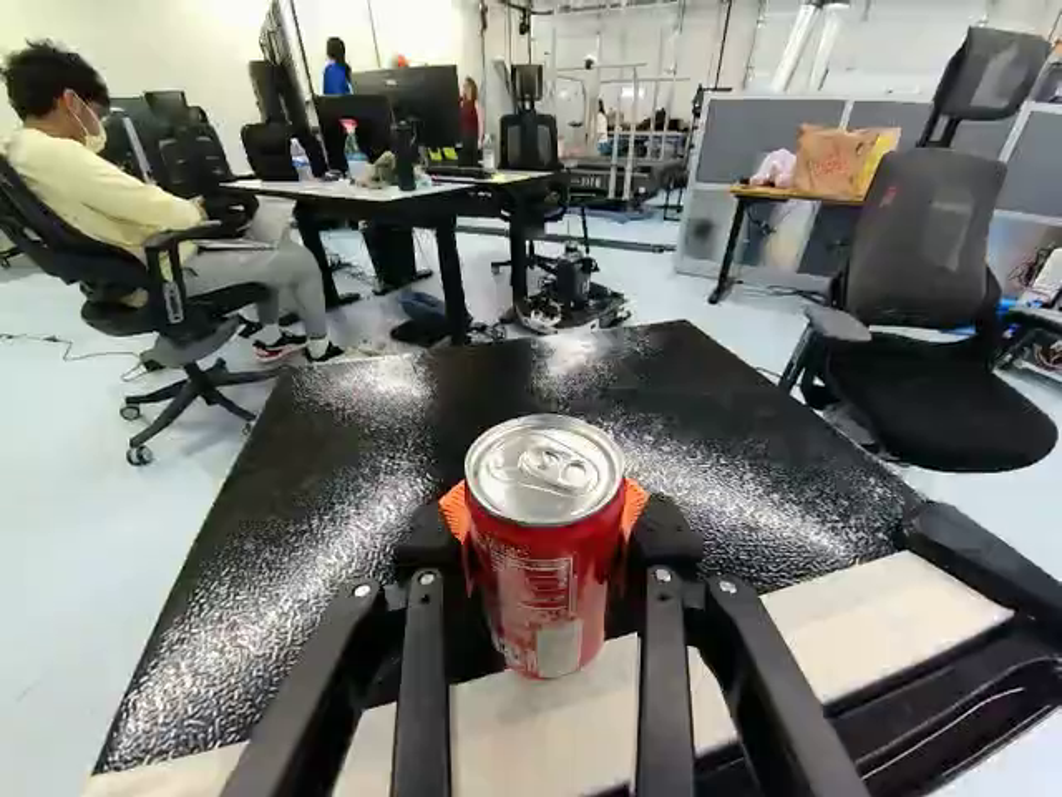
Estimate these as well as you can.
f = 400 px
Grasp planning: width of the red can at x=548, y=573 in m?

0.047

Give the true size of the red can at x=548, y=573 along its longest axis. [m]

0.108

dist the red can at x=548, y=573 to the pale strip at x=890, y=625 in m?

0.194

